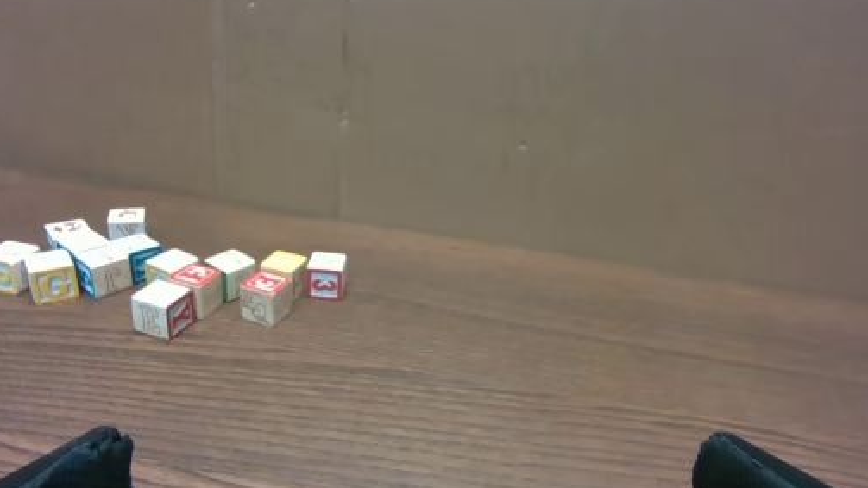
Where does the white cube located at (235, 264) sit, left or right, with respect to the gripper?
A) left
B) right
A) left
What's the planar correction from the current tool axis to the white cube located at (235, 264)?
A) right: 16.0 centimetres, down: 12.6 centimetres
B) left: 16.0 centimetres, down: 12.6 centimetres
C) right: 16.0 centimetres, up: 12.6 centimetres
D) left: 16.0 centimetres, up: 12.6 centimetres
B) left: 16.0 centimetres, down: 12.6 centimetres
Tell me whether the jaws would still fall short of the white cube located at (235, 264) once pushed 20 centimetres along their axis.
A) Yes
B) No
A) Yes
